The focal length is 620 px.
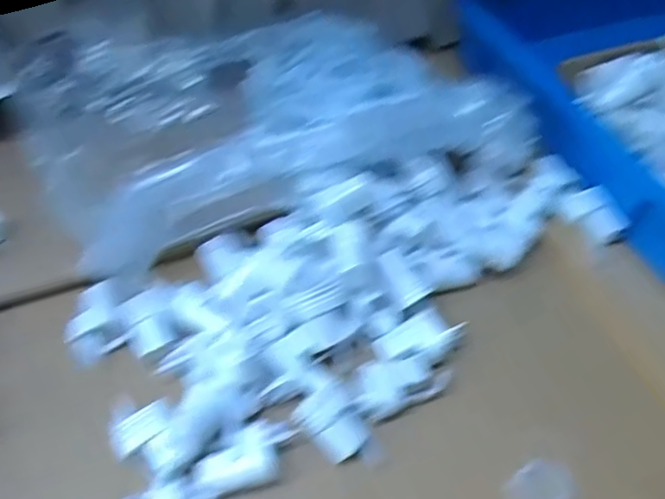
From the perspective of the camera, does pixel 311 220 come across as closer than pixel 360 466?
No

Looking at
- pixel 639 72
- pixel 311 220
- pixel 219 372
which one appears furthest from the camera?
pixel 639 72

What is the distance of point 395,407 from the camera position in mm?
411

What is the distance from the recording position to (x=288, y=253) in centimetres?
44.6

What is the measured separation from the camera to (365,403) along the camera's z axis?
16.08 inches

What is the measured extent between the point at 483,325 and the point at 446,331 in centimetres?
14.0

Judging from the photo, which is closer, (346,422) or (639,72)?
(346,422)

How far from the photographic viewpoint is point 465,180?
53.0 cm

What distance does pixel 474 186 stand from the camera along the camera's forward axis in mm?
537

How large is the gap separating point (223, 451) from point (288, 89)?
30.3 cm

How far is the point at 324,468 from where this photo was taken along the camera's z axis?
1.290 feet

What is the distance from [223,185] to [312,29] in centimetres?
17.3

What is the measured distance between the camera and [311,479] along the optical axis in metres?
0.390

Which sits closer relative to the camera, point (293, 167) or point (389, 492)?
point (389, 492)

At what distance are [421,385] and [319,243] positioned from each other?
0.122 metres

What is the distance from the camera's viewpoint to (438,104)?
49.7 centimetres

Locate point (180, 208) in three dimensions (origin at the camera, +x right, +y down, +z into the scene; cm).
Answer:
(-11.0, -2.9, 44.3)

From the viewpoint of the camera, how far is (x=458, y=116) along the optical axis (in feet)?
1.633

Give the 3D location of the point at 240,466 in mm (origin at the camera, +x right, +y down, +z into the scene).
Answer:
(-55, 130, 368)

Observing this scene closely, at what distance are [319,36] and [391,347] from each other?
0.893ft

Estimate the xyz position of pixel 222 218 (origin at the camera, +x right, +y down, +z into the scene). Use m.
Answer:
(-0.083, -0.023, 0.463)

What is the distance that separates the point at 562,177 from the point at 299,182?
9.07 inches

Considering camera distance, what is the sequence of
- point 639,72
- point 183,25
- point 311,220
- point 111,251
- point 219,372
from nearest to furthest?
point 219,372 < point 111,251 < point 311,220 < point 639,72 < point 183,25
